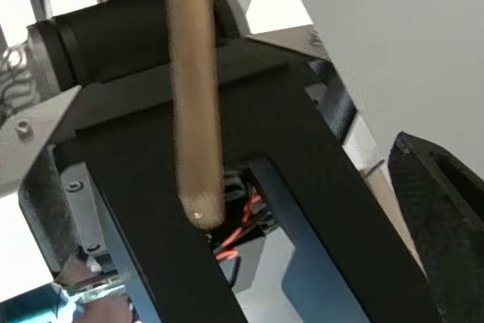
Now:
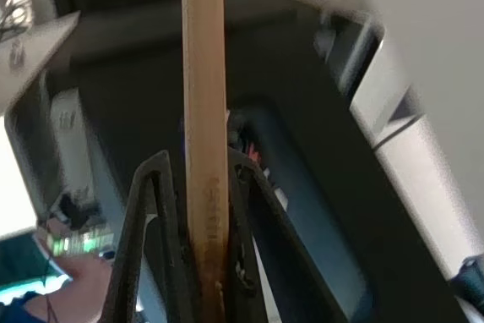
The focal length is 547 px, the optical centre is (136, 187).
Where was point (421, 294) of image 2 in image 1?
out of view
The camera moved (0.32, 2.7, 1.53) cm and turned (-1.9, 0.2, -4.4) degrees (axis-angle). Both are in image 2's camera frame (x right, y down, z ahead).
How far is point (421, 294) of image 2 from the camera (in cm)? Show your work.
Match in image 1: out of view, so can't triangulate
Depth by eye: about 26.4 cm
